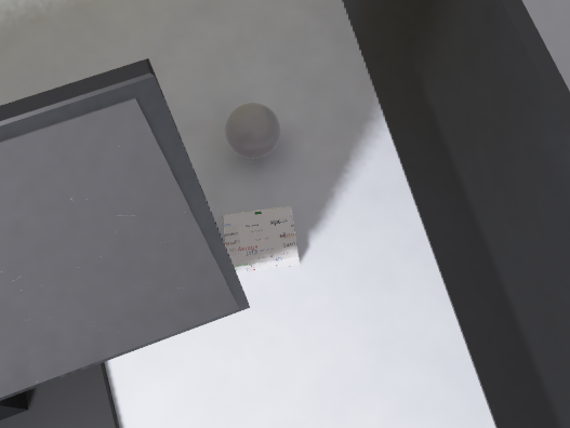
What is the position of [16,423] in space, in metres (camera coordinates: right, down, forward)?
(-0.273, 0.213, 0.590)

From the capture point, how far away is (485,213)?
0.778 metres

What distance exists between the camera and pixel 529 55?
1.879 feet

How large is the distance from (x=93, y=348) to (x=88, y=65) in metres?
0.457

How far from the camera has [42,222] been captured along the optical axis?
25.2cm

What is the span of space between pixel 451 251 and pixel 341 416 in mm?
449

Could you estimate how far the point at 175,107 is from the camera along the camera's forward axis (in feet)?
2.422

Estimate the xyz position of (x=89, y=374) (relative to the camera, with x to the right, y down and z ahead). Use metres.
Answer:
(-0.205, 0.168, 0.605)

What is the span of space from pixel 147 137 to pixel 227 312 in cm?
29.6

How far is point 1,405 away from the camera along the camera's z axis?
1.779 ft

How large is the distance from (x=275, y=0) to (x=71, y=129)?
65.7 centimetres

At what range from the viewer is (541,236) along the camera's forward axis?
63.8cm

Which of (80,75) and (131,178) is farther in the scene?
(80,75)

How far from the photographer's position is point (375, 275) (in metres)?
0.644

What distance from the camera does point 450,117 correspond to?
2.684 feet

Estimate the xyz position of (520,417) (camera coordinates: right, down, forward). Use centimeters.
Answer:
(33.6, 29.0, 82.7)

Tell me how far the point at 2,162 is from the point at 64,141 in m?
0.023

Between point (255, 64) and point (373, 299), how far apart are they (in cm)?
34.6

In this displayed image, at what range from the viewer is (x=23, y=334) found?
14.43 inches
